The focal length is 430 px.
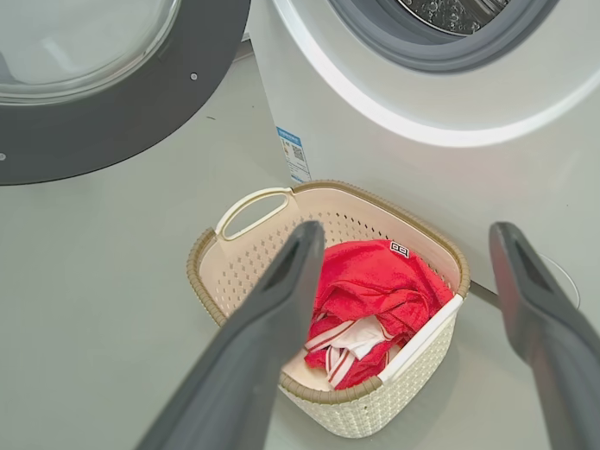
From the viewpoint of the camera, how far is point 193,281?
1.480ft

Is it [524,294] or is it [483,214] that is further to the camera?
[483,214]

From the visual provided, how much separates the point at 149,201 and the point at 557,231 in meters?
0.696

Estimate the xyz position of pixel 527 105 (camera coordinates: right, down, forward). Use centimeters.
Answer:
(19.8, -10.5, 34.1)

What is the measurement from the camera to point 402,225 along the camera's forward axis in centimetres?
48.2

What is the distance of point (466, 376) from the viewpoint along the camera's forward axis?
46.2 cm

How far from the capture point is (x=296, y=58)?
543mm

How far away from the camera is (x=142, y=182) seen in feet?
2.943

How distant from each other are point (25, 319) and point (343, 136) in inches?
20.04

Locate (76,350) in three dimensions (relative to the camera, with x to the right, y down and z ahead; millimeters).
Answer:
(-279, 158, 614)

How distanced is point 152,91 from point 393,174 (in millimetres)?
285

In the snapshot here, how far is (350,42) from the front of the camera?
1.568 ft

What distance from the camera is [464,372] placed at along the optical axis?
1.527 feet

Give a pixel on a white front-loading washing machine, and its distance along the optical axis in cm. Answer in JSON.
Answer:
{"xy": [528, 170], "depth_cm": 35.7}

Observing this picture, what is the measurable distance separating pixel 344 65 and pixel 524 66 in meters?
0.236

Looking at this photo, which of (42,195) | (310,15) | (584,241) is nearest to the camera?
(584,241)

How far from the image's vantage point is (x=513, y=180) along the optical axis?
377mm

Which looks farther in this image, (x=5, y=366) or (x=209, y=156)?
(x=209, y=156)
